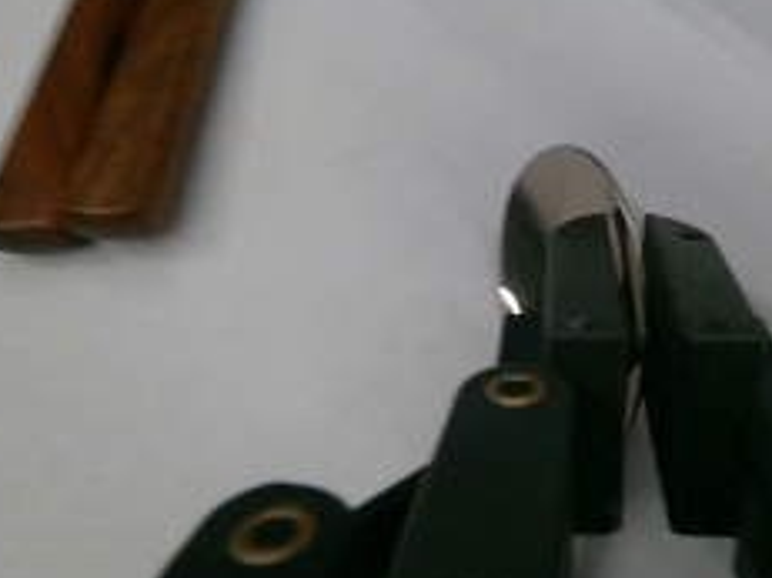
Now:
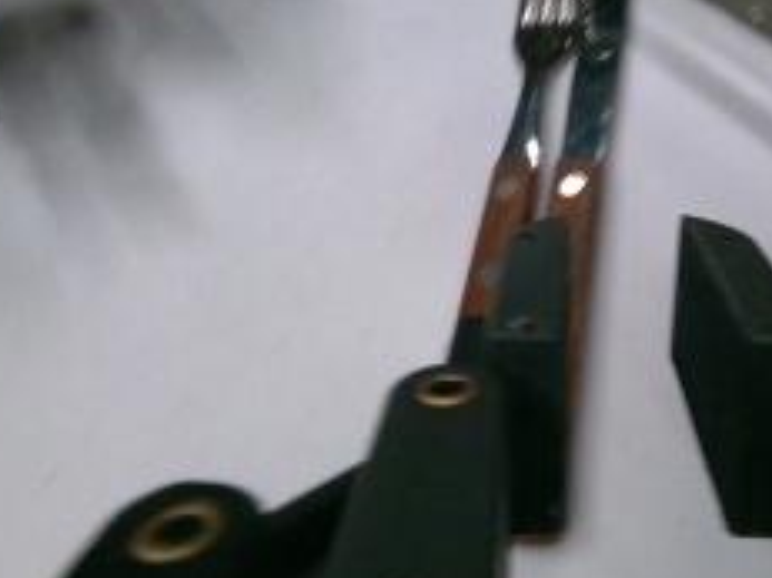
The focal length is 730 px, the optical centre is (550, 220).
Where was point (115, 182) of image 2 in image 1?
out of view
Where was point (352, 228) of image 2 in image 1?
out of view
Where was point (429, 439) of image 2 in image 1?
on the gripper
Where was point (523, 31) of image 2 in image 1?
out of view
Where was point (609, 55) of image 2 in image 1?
out of view
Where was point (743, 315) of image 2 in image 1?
on the gripper
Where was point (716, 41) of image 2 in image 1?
out of view
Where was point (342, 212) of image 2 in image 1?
out of view
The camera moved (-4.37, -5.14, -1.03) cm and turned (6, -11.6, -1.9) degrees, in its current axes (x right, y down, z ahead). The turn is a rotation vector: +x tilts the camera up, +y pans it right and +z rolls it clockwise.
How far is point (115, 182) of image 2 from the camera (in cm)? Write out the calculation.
Same point in image 1: out of view, so can't triangulate
Estimated depth ≈ 24.4 cm
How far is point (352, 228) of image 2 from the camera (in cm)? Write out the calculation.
Same point in image 1: out of view, so can't triangulate
Estimated depth ≈ 21.2 cm
